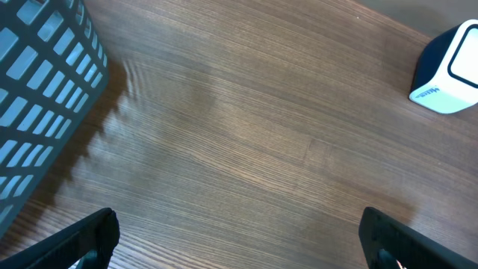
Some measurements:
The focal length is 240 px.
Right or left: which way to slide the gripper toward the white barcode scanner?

My answer: right.

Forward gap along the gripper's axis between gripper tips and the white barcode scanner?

30cm.

